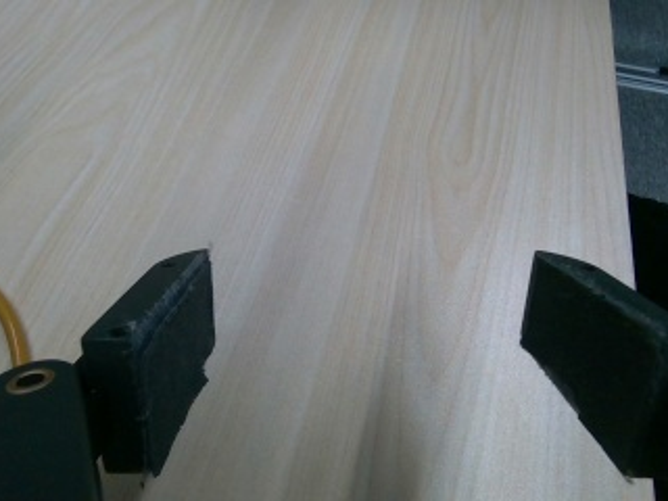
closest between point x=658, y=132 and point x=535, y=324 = Point x=535, y=324.
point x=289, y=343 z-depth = 158 millimeters.
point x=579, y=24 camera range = 253 millimeters.
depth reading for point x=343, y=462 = 139 millimeters.
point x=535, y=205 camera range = 189 millimeters.
